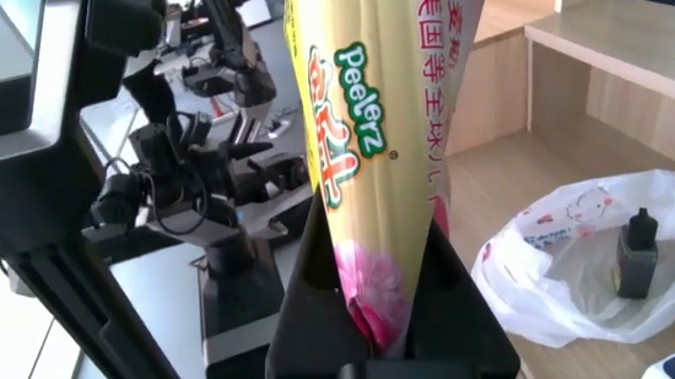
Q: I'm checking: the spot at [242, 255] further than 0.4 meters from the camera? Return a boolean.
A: True
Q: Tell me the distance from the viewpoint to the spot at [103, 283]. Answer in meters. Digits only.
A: 0.304
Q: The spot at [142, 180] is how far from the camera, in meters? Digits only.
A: 0.611
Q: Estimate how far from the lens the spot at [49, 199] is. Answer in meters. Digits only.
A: 0.253
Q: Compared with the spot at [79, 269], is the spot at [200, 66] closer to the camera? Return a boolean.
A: False
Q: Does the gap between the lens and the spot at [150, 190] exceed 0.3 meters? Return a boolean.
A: True
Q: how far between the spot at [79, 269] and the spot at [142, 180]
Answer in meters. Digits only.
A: 0.349
